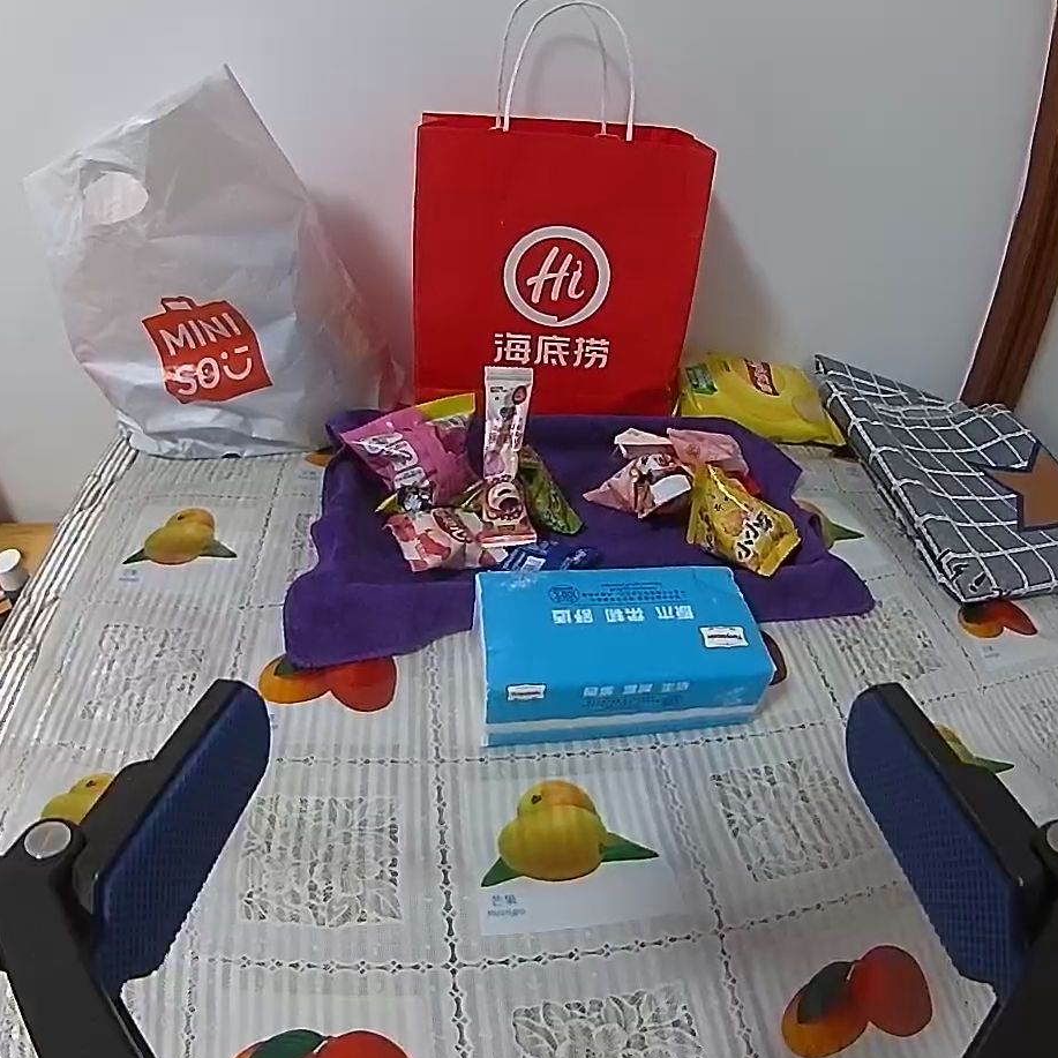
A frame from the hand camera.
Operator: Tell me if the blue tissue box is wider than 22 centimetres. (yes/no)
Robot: No
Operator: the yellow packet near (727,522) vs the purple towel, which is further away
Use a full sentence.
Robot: Comparing the purple towel and the yellow packet near (727,522), the more distant object is the yellow packet.
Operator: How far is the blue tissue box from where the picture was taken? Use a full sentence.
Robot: The camera is separated from the blue tissue box by 36.4 centimetres.
